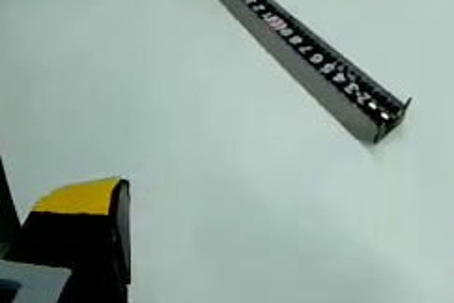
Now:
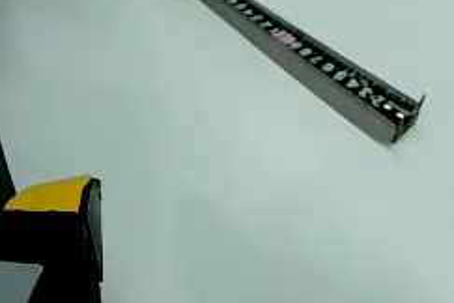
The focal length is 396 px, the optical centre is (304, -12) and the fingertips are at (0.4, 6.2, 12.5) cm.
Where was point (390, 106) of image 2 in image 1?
[375, 105]
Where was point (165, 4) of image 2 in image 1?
out of view
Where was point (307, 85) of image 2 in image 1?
[295, 75]
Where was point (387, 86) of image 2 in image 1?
[374, 84]
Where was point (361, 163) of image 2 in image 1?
[345, 162]
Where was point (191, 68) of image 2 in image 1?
[181, 48]
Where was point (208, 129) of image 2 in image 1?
[192, 114]
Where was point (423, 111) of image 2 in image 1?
[408, 114]
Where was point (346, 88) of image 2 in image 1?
[332, 82]
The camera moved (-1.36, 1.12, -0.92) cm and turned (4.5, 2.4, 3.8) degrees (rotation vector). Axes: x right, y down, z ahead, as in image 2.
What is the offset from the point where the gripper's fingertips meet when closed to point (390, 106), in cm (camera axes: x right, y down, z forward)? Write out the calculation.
Match in image 1: (375, 105)
Lens distortion: small
With the camera's turn undone = (375, 105) rotated by (-4.5, -2.4, -3.8) degrees = (368, 134)
Shift in y = 134 − 106 = 28 px
Pixels from centre = 134 − (-12) = 146 px
Depth = (focal length × move down − pixels from centre × move ahead) ÷ shift = (396 × 1.12 − 146 × (-0.92)) ÷ 28 = (443.52 − (-134.32)) ÷ 28 = 577.84 ÷ 28 = 20.6 cm
Right of the camera ≈ 4.7 cm
Down from the camera ≈ 6.5 cm
From the fingertips = (right, down, depth) − fingertips = (4.7, 6.5, 20.6) − (0.4, 6.2, 12.5) = (4.3, 0.3, 8.1) cm
Between the fingers? no
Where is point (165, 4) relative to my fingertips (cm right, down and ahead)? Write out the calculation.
Match in image 1: out of view, so can't triangulate
Depth by eye ≈ 30.4 cm
Right of the camera ≈ -11.2 cm
Down from the camera ≈ 1.3 cm
From the fingertips = (right, down, depth) − fingertips = (-11.2, 1.3, 30.4) − (0.4, 6.2, 12.5) = (-11.6, -4.9, 17.9) cm
Between the fingers? no
